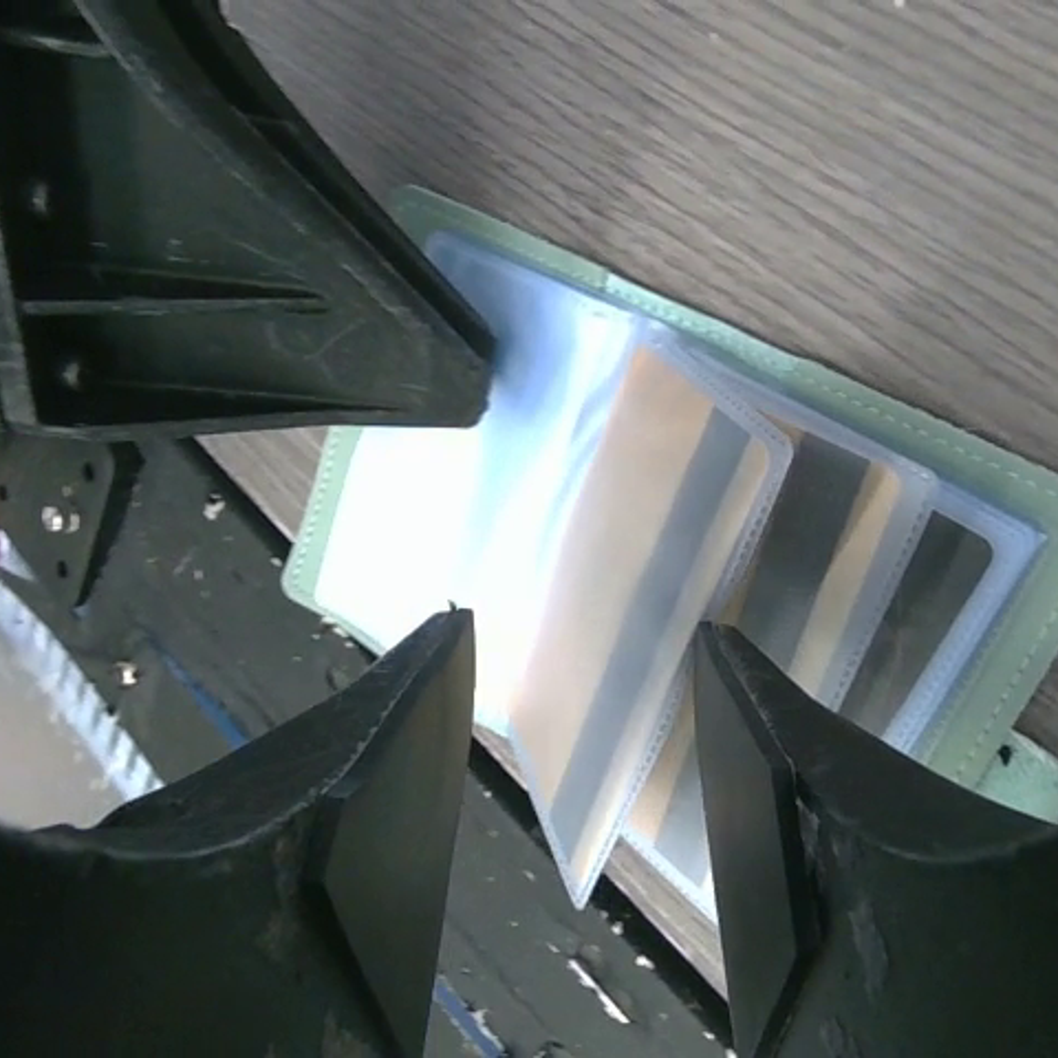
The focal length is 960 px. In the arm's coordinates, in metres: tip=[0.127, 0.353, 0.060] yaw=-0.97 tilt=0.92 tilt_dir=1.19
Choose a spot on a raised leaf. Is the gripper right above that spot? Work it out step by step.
Raised leaf: pixel (635, 554)
Where the gripper would land: (628, 621)
Gap right in the picture ≈ 0.000 m
Gap up in the picture ≈ 0.011 m
Picture right, in the arm's axes = (cos(yaw), sin(yaw)) = (cos(-0.97), sin(-0.97)) = (0.565, -0.825)
Picture up, in the arm's axes = (-sin(yaw), cos(yaw)) = (0.825, 0.565)
Move = gap right * picture right + gap up * picture up = 0.000 * (0.565, -0.825) + 0.011 * (0.825, 0.565) = (0.009, 0.006) m
New position = tip + move = (0.127, 0.353) + (0.009, 0.006) = (0.136, 0.359) m
Length of the move = sqrt(0.009^2 + 0.006^2) = 0.011 m
Lined up (within 0.02 m)? 0.011 < 0.02, so yes
